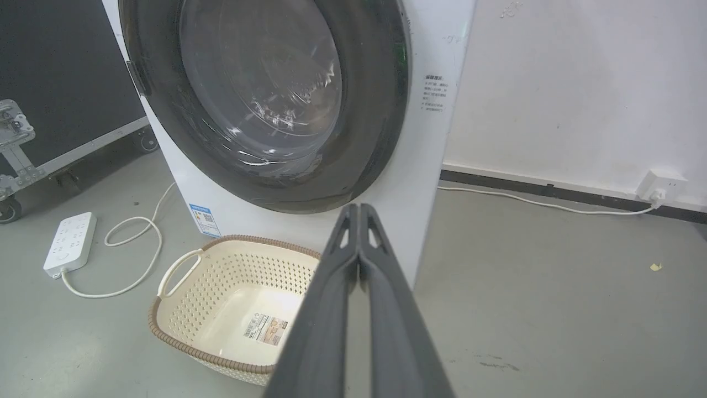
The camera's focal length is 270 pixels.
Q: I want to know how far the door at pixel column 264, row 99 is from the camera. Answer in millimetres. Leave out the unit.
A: 500
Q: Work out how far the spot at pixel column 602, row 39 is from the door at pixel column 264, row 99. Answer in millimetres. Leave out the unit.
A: 858
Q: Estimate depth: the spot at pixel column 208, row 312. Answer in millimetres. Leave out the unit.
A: 592
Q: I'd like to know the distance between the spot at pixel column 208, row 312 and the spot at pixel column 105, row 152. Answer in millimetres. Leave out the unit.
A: 1130
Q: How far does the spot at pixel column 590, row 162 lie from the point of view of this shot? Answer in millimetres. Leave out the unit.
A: 834
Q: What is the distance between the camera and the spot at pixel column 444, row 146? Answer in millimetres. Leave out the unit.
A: 397
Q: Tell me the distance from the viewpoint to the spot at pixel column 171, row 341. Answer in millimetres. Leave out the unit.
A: 422
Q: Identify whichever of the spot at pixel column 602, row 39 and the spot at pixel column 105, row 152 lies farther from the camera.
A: spot at pixel column 105, row 152
